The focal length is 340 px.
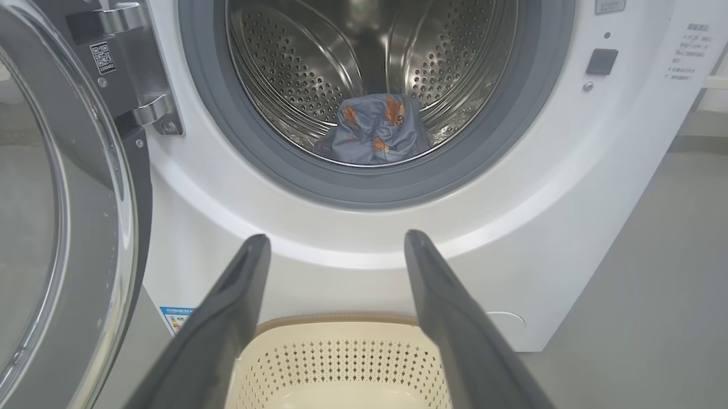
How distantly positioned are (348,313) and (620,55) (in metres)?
0.402

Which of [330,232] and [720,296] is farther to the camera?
[720,296]

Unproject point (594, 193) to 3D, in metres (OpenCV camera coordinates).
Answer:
(0.234, -0.011, 0.348)

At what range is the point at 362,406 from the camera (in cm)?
49.0

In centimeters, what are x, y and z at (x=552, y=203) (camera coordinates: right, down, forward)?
(19.4, -0.1, 35.6)

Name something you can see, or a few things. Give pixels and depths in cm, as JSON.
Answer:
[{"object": "metal hinge", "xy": [140, 51], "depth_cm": 24.5}]

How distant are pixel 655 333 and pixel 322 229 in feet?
1.997

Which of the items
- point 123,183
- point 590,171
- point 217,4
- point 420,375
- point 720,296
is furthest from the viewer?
point 720,296

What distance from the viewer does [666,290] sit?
667mm

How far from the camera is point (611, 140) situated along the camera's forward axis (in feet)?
1.030

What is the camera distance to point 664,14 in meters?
0.248

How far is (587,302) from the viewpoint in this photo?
2.092 feet

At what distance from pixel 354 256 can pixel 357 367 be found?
0.619ft

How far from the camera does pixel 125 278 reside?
0.176 meters

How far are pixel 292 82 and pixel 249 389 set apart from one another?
0.460m

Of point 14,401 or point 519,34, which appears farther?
point 519,34

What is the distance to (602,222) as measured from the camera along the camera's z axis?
372 mm

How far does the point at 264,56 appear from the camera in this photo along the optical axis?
0.535m
